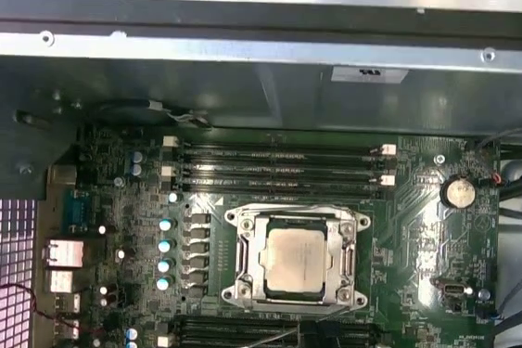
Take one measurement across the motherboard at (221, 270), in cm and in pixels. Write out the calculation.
Physical size ≈ 29.9 cm
Edge pixels: (57, 269), (495, 273)
Size in pixels = sqrt((495 - 57)^2 + (273 - 269)^2) = 438 px
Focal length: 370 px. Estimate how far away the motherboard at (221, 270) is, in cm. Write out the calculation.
Distance = focal length * physical size / size in pixels = 370 * 29.9 / 438 = 25.3 cm
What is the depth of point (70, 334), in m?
0.252
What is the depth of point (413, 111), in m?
0.208
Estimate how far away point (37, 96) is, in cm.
18.7
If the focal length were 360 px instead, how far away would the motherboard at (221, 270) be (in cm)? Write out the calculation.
Distance = focal length * physical size / size in pixels = 360 * 29.9 / 438 = 24.6 cm
